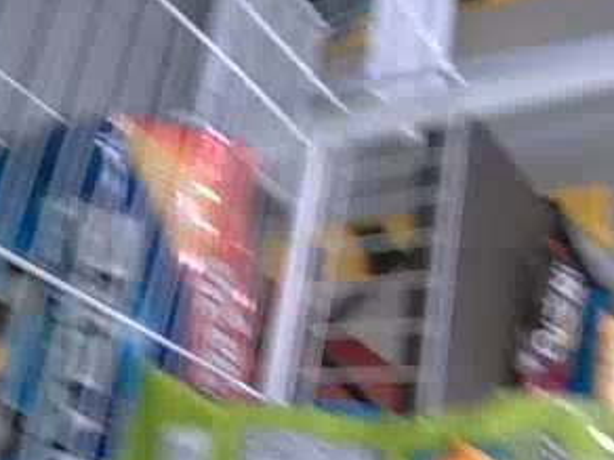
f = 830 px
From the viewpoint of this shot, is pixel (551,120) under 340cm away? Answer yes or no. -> Yes.
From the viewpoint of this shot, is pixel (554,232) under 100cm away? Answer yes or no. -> No.
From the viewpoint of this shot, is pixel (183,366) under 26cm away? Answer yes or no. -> No.
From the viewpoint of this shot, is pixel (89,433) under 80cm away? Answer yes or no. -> Yes.
